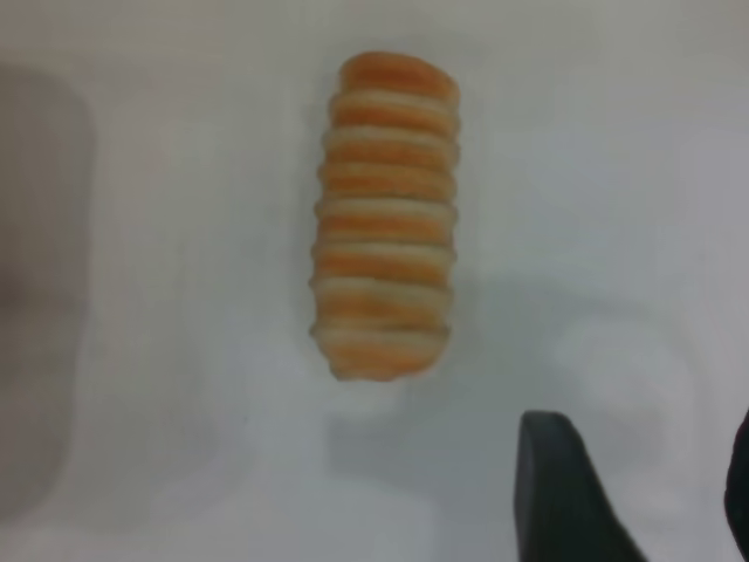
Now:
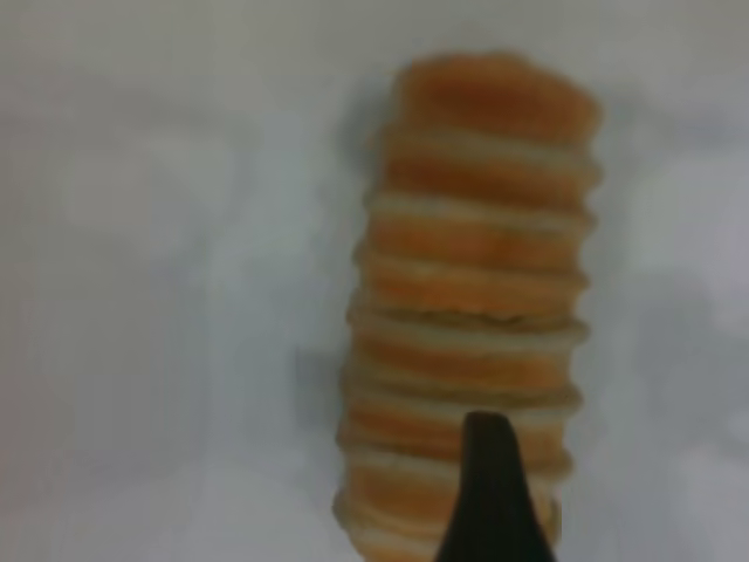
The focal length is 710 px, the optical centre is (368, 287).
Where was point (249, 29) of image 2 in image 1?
[254, 60]
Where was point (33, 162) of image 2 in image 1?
[123, 139]
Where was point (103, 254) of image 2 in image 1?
[164, 193]
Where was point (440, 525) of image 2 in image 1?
[372, 321]
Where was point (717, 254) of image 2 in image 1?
[549, 184]
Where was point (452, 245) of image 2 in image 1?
[372, 157]
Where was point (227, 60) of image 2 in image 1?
[241, 77]
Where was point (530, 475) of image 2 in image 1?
[425, 290]
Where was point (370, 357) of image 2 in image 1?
[328, 228]
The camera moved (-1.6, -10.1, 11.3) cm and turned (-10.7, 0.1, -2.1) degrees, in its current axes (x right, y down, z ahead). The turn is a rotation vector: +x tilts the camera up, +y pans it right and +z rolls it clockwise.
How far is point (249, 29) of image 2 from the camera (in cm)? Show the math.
Same point in image 1: (254, 60)
Lens distortion: small
Corrected for the turn = (254, 60) rotated by (10.7, -0.1, 2.1) degrees = (255, -102)
Parallax in y = -102 - 29 = -131 px
Pixels from centre = -102 - 287 = -389 px
Depth = (focal length * move down - pixels from centre * move ahead) / parallax = (710 * (-10.1) - (-389) * 11.3) / (-131) = (-7171 - (-4395.7)) / (-131) = -2775.3 / (-131) = 21.2 cm
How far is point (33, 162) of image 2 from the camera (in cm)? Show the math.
Same point in image 1: (123, 139)
Lens distortion: small
Corrected for the turn = (123, 139) rotated by (10.7, -0.1, 2.1) degrees = (115, -17)
Parallax in y = -17 - 162 = -179 px
Pixels from centre = -17 - 287 = -304 px
Depth = (focal length * move down - pixels from centre * move ahead) / parallax = (710 * (-10.1) - (-304) * 11.3) / (-179) = (-7171 - (-3435.2)) / (-179) = -3735.8 / (-179) = 20.9 cm
